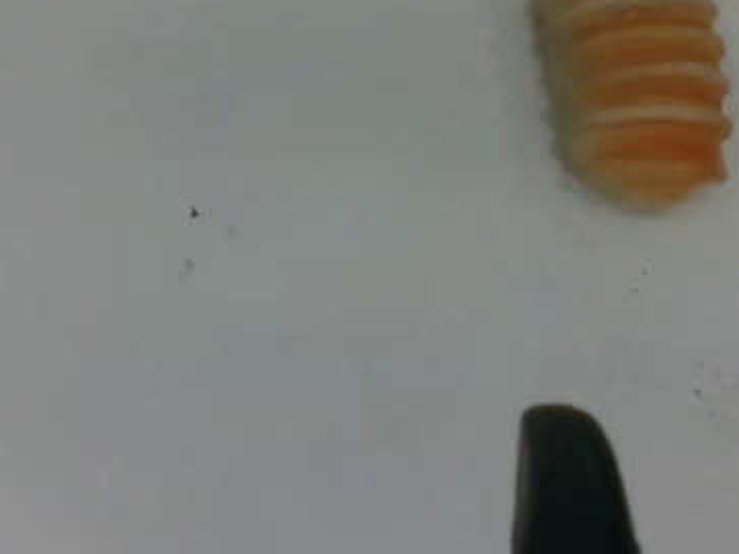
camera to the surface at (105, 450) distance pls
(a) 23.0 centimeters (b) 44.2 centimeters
b
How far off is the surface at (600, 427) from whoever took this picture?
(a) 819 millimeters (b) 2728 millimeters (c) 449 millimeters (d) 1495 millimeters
c
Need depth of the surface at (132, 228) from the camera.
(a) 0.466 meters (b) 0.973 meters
a
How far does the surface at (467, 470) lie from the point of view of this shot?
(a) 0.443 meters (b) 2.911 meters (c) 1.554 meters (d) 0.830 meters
a
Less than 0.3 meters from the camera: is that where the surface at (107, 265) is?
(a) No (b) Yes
a
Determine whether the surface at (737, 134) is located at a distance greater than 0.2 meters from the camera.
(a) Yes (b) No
a
